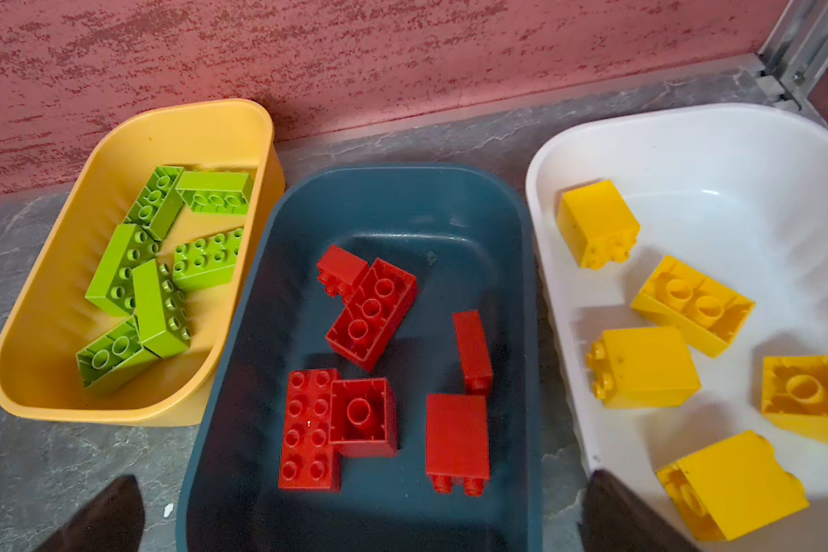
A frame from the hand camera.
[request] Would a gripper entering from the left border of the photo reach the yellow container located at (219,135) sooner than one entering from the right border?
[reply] yes
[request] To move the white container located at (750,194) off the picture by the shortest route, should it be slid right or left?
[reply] right
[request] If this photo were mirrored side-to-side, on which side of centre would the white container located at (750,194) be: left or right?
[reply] left
